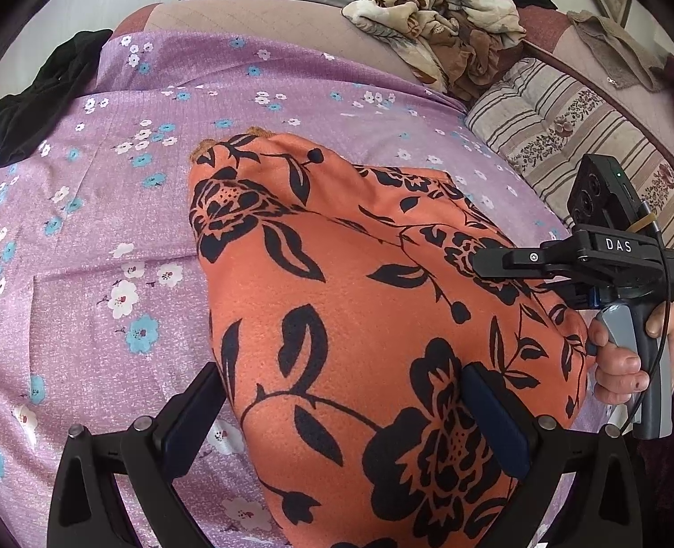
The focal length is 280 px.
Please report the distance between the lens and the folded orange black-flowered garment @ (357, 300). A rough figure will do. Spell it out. Nine centimetres
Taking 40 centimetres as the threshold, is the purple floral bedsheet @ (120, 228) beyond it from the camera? No
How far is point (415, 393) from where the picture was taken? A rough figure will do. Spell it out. Eight centimetres
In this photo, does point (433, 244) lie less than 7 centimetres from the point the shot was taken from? No
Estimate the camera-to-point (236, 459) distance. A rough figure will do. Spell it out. Ten centimetres
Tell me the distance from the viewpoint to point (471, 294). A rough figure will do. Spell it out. Thirteen centimetres
